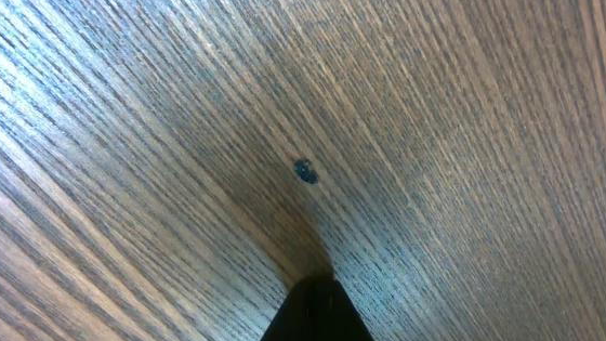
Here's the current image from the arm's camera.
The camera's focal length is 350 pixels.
> Point column 159, row 307 — depth? Use centimeters.
9.3 cm.
> Work out how far point column 155, row 333 is from the camera's viewpoint. Use centimeters.
9.6 cm.
> Say the depth of point column 293, row 160. Use centimeters.
8.3 cm.
> what is distance between point column 293, row 160 and point column 3, row 309
Use centimeters.
8.0 cm.
> Need depth of point column 3, row 309 from the camera. Use centimeters.
8.8 cm.
> What's the depth to point column 36, row 262? Use centimeters.
8.5 cm.
> Check: point column 124, row 212 nearer than 20 cm to camera? Return a boolean.
True
> How far is point column 36, row 262 away from point column 155, row 333? Use centimeters.
3.4 cm.
